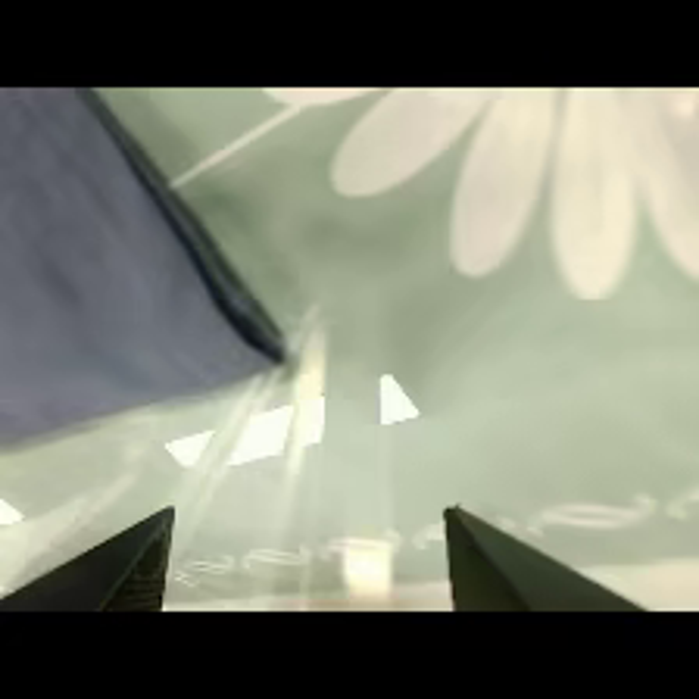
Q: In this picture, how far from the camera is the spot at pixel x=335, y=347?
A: 19.0 cm
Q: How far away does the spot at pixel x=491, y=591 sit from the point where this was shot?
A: 16.2 cm
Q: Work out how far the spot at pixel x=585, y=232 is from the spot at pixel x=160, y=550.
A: 12.4 cm
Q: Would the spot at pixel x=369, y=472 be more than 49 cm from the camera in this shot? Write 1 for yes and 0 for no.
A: 0
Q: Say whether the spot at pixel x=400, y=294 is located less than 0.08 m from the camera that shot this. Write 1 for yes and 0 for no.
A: 0
